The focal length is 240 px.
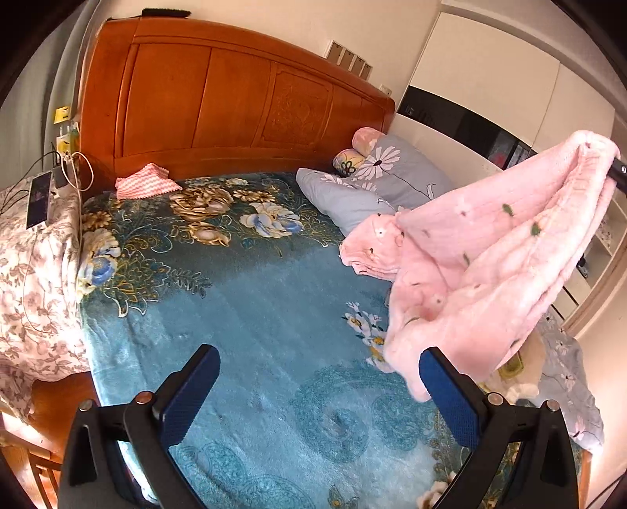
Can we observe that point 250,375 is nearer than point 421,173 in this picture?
Yes

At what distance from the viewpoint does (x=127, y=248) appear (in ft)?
1.401

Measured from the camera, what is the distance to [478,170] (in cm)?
135.0

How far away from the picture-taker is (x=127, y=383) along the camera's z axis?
0.824 ft

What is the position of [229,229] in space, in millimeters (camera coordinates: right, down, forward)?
(-241, -129, 626)

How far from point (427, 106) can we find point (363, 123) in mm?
733

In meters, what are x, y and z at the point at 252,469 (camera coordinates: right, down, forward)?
(-0.086, 0.257, 0.238)

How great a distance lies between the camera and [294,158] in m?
1.091

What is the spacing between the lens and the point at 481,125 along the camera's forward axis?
3.929ft

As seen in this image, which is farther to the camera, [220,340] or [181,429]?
[220,340]

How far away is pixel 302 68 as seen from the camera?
2.497ft

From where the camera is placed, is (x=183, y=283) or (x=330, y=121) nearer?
(x=183, y=283)

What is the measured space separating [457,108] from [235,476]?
7.174 feet

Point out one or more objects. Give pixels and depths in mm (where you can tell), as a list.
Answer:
- fluffy pink garment (490,266)
- phone (39,200)
- blue blanket (250,313): 446 mm
- wooden headboard (235,98): 668 mm
- folded pink-and-white striped cloth (145,181): 586 mm

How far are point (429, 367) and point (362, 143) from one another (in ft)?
4.330

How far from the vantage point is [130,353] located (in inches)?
11.27

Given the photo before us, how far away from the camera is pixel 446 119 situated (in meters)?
1.362

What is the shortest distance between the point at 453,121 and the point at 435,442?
1.960 meters
